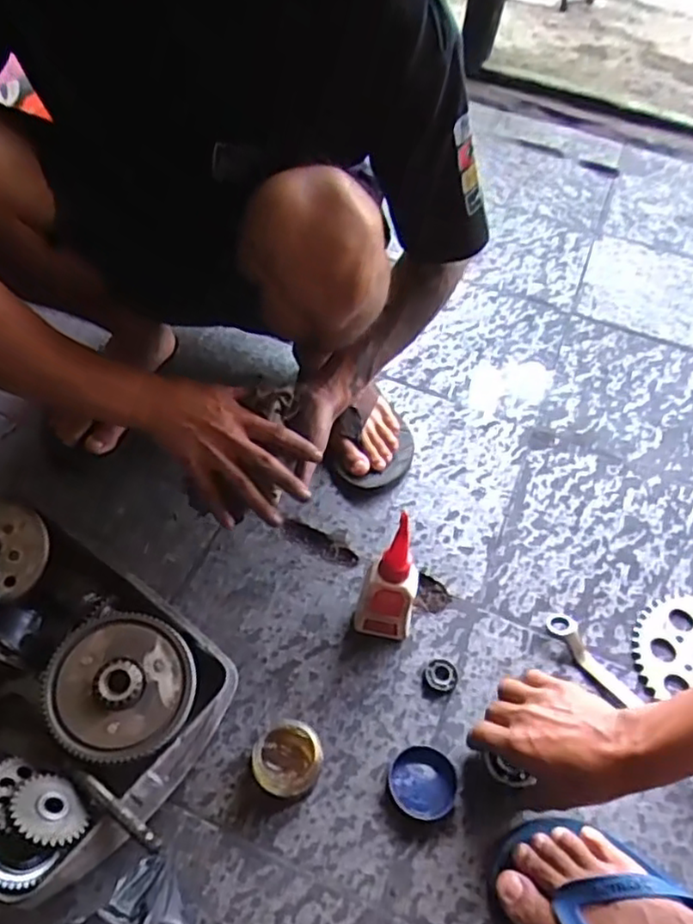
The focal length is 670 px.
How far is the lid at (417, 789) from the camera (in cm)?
59.8
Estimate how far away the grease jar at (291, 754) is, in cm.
58.9
